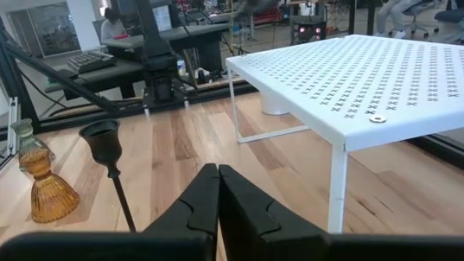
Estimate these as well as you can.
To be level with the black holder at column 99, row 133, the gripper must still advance 10.0 centimeters.
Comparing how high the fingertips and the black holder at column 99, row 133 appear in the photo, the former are lower.
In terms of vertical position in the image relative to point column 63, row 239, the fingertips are further up.
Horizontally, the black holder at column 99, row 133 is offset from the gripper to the left.
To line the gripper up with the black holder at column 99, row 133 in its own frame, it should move 8.0 centimeters left and 2.2 centimeters down.
